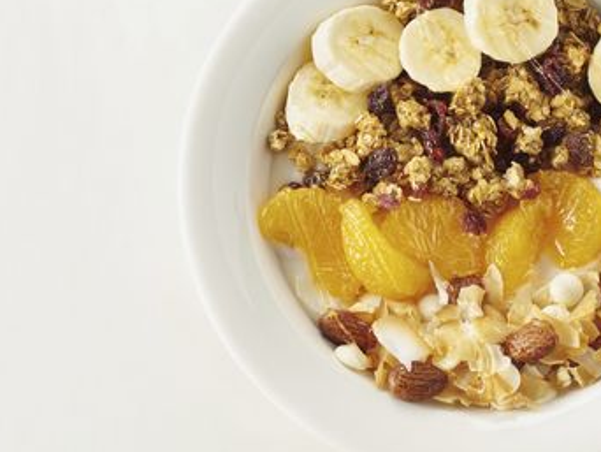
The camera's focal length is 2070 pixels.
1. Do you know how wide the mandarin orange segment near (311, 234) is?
Around 0.025 metres
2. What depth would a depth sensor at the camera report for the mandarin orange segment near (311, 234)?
Around 0.731 metres
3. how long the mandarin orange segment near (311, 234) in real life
Around 0.046 metres
